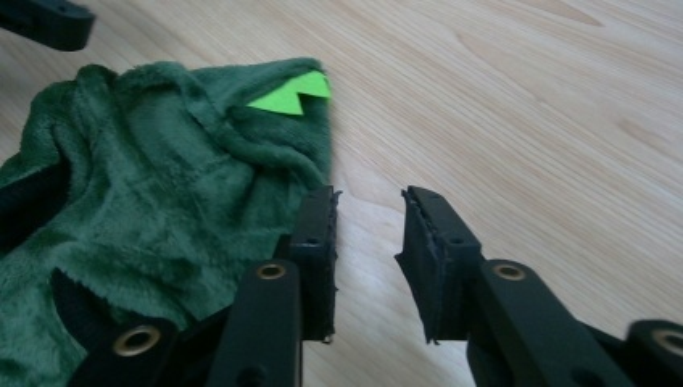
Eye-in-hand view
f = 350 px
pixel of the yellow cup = not visible
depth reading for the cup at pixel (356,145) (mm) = no cup in view
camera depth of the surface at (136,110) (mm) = 164
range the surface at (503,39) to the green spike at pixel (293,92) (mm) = 118
